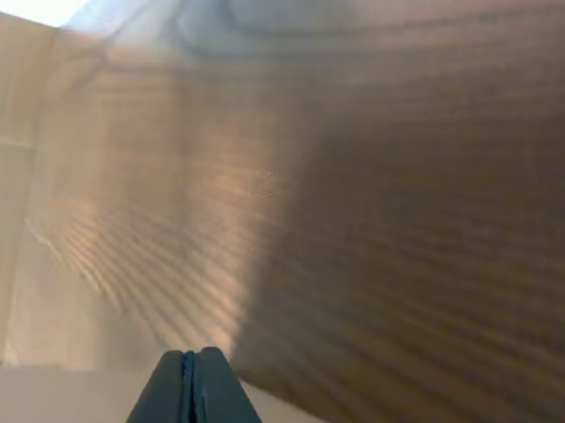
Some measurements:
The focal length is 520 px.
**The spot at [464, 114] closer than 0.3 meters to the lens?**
Yes.

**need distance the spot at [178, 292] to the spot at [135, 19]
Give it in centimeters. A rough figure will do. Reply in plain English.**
The estimated distance from the spot at [135, 19] to the spot at [178, 292] is 29 centimeters.

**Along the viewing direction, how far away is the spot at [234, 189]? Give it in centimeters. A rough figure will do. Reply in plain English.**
The spot at [234, 189] lies at roughly 31 centimeters from the camera.

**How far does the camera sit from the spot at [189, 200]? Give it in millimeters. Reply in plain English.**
The camera sees the spot at [189, 200] at a depth of 355 millimeters.

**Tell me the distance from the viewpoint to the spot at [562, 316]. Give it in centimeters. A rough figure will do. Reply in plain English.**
The spot at [562, 316] appears at a camera distance of 16 centimeters.

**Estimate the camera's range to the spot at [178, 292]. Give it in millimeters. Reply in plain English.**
The depth of the spot at [178, 292] is 353 millimeters.

